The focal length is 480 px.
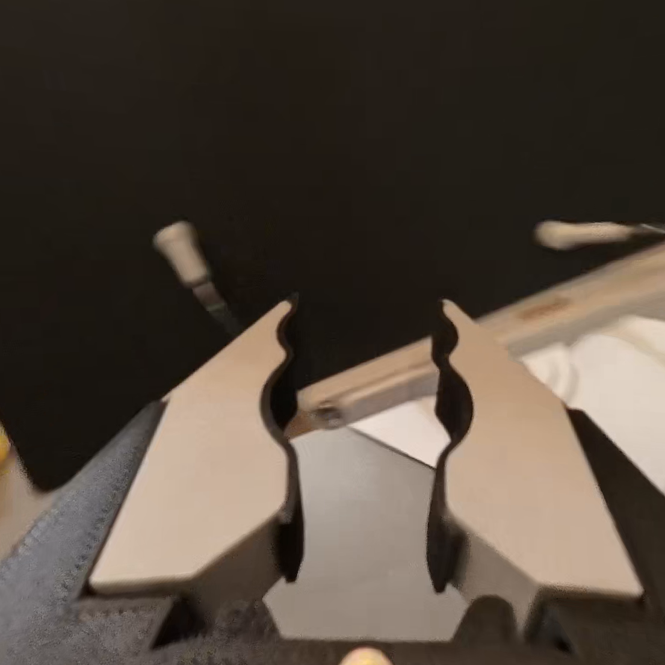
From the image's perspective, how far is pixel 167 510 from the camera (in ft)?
0.241

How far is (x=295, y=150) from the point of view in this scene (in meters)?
0.174

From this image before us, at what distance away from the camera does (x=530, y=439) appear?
3.22 inches

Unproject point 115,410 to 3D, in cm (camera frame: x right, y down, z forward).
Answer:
(-8.7, 3.2, 20.3)

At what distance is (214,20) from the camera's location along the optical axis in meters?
0.161

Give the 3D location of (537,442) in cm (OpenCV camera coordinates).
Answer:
(3.6, 1.9, 8.1)

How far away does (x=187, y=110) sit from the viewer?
170 millimetres

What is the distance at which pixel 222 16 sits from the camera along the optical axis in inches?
6.33

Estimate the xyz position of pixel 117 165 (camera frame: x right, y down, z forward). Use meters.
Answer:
(-0.073, -0.057, 0.174)

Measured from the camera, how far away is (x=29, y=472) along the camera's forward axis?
212 millimetres

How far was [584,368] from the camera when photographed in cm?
31.2

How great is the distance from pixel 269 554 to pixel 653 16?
0.197m

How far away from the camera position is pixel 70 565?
0.067 m

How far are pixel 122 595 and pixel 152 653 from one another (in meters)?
0.010
